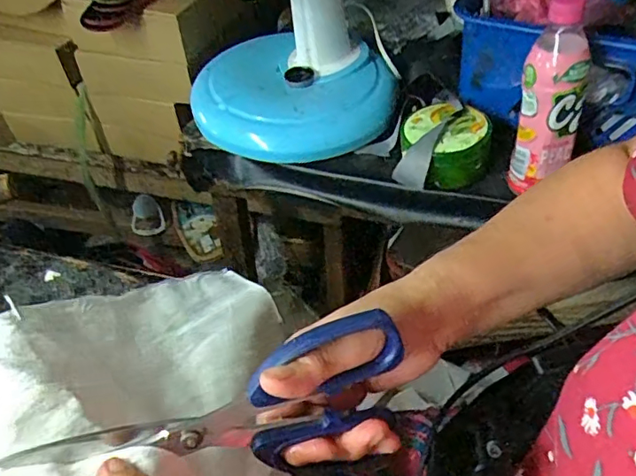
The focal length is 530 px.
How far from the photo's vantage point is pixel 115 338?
1.133ft

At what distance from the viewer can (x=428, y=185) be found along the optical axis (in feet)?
2.009

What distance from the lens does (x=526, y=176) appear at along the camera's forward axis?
58.2 centimetres

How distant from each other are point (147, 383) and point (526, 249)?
249 mm

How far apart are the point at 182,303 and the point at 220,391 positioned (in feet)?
0.251

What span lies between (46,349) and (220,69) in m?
0.577

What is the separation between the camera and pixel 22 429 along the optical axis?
247mm

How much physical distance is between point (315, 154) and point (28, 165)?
83.6cm

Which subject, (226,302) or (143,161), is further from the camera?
(143,161)

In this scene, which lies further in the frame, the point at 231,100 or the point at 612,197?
the point at 231,100

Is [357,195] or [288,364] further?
[357,195]

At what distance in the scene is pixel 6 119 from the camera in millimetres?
1082

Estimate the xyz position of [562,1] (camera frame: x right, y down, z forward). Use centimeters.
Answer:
(21.9, -21.2, 47.8)

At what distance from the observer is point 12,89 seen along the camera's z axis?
1.032 m

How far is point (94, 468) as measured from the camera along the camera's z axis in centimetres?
23.6

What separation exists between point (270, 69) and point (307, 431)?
581mm

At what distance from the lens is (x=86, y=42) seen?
2.788 ft

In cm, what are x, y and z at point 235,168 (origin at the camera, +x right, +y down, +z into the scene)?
(-11.1, -9.3, 71.5)

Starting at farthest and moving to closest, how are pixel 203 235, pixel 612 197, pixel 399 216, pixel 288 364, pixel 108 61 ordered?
pixel 203 235, pixel 108 61, pixel 399 216, pixel 612 197, pixel 288 364

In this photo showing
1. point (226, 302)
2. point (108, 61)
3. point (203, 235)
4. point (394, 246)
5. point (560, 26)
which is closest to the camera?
point (226, 302)

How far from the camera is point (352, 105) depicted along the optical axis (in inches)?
27.46

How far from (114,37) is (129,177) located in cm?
31.8

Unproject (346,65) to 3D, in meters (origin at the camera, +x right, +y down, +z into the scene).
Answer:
(0.040, -0.242, 0.746)
